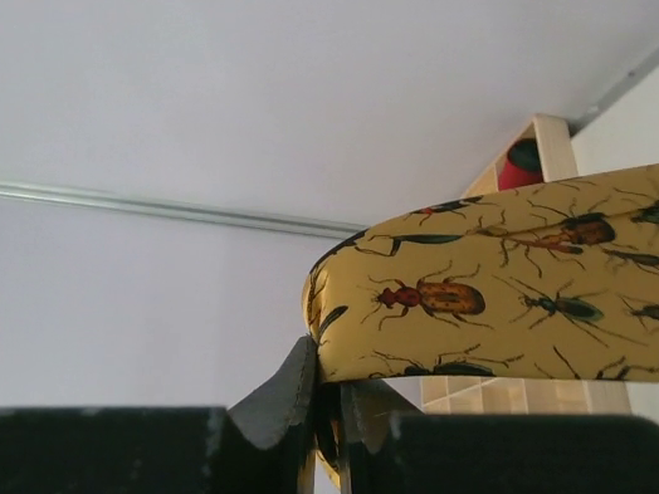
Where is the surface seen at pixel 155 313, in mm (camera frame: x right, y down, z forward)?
(-315, 122, 872)

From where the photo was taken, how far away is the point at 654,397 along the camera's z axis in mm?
492

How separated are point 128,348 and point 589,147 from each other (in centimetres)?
78.9

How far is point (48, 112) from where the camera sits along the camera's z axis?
2.288ft

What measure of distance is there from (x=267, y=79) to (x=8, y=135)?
17.29 inches

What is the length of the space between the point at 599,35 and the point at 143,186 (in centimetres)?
73.2

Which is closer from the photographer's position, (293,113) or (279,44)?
(279,44)

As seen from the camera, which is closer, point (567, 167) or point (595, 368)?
point (595, 368)

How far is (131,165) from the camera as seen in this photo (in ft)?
2.693

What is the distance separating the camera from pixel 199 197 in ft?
3.017

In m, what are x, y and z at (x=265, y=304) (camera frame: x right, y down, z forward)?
(-0.122, 0.113, 0.926)

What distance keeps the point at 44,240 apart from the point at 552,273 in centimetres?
95.1

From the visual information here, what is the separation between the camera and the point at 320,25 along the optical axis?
1.783ft

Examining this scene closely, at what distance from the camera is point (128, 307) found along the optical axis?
0.865 m

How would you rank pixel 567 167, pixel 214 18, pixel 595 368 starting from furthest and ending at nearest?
pixel 567 167 > pixel 214 18 > pixel 595 368

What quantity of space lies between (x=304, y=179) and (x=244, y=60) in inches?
11.01

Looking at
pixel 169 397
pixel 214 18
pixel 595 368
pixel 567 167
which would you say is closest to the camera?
pixel 595 368

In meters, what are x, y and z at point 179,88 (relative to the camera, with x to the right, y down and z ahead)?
(-0.197, -0.206, 0.643)

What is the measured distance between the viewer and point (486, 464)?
3.0cm

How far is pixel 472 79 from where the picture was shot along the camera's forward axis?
24.13 inches

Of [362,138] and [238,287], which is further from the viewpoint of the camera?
[238,287]

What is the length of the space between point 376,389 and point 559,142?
65.7cm

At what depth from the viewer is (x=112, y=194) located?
0.916 m
